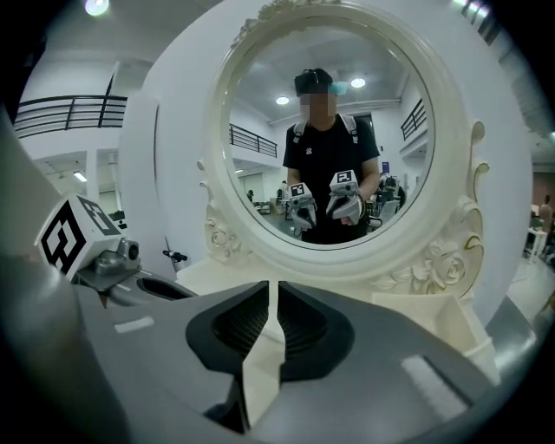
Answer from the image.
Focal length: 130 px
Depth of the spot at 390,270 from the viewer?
0.157 m.
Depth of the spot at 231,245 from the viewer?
0.342 m.
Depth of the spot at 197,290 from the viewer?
0.265 m.
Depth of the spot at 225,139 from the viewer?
0.310 m.
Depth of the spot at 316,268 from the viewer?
0.215 m.
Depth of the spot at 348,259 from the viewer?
0.187 m.
